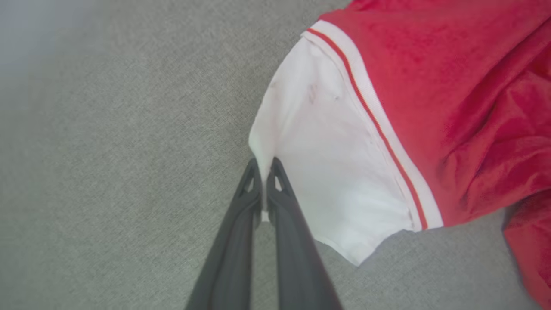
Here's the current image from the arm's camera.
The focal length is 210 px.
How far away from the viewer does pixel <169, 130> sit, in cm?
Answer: 16.7 centimeters
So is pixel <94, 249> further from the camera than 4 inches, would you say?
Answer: Yep
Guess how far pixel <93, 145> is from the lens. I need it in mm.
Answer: 175 millimeters
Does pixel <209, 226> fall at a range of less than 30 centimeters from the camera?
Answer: Yep
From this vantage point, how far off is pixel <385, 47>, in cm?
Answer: 14.5 centimeters
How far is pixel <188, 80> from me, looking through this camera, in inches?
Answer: 6.6 inches
